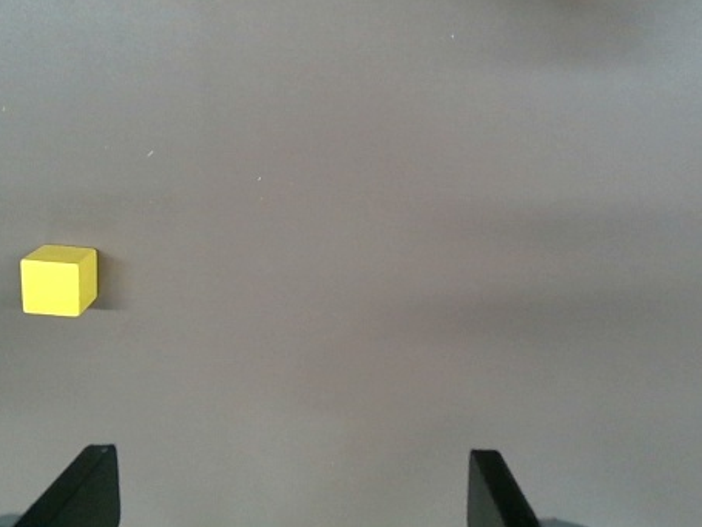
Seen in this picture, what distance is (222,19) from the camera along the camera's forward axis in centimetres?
49.4

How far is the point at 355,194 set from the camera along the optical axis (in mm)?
547

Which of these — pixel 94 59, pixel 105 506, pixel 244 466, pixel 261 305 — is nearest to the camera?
pixel 105 506

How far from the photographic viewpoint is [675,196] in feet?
1.852

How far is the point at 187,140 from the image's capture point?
0.524 meters

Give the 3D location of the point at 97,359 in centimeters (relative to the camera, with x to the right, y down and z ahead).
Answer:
(-25.0, 9.5, 58.5)

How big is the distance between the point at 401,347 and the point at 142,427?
278 mm

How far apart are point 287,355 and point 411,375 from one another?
126 millimetres

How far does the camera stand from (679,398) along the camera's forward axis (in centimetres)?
63.4

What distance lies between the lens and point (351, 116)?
525 millimetres

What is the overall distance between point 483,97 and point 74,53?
1.164 ft

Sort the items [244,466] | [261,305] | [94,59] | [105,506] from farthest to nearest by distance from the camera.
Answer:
[244,466] > [261,305] > [94,59] > [105,506]

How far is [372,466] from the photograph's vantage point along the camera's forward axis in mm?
640

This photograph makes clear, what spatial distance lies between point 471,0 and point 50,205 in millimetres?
414

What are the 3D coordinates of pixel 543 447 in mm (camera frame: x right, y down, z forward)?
(205, 196, 644)

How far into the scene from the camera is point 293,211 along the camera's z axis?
549 mm

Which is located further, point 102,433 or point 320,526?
point 320,526

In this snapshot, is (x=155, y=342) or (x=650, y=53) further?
(x=155, y=342)

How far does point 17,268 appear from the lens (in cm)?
55.2

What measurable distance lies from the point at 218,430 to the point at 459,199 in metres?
0.337

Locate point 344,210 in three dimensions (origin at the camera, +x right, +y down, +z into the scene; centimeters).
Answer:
(-0.6, -4.9, 55.1)

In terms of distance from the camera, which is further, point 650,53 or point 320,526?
point 320,526

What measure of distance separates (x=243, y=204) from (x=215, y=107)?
89 mm
